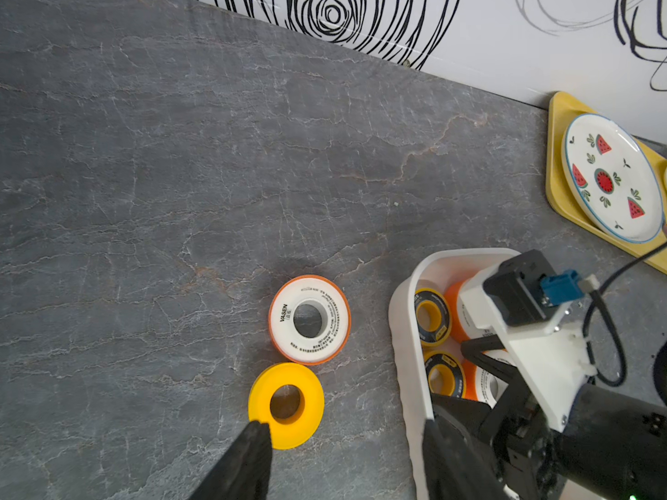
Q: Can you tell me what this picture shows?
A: A robot gripper and another black mechanical arm are over a dark grey marbled surface with rolls of tape, some loose and some in a white container, and a decorated plate on a yellow tray nearby.
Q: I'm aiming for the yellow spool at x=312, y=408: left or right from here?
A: Left.
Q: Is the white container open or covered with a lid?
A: It is open, with no lid on it.
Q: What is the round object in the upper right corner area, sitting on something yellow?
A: It is a white plate decorated with watermelon pictures.
